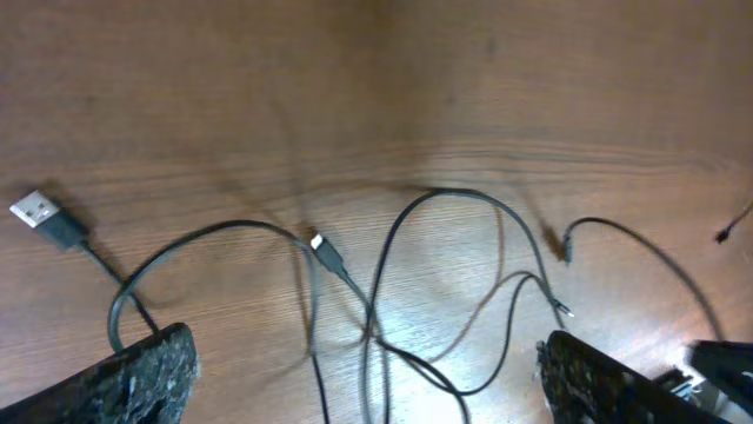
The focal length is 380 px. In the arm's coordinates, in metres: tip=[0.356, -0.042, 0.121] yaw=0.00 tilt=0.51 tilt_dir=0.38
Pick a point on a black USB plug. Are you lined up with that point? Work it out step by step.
Black USB plug: pixel (45, 217)
Where the gripper would land: (261, 211)
Gap right in the image ≈ -0.094 m
Gap up in the image ≈ 0.009 m
Image right, in the arm's axes = (cos(yaw), sin(yaw)) = (cos(0.00), sin(0.00)) = (1.000, 0.000)
Image up, in the arm's axes = (-sin(yaw), cos(yaw)) = (0.000, 1.000)
Move = gap right × image right + gap up × image up = -0.094 × (1.000, 0.000) + 0.009 × (0.000, 1.000) = (-0.094, 0.009) m
Target = tip + move = (0.356, -0.042) + (-0.094, 0.009) = (0.262, -0.033) m
Distance to move = √((-0.094)² + 0.009²) = 0.094 m
Lined up (within 0.02 m)? 0.094 ≥ 0.02, so no
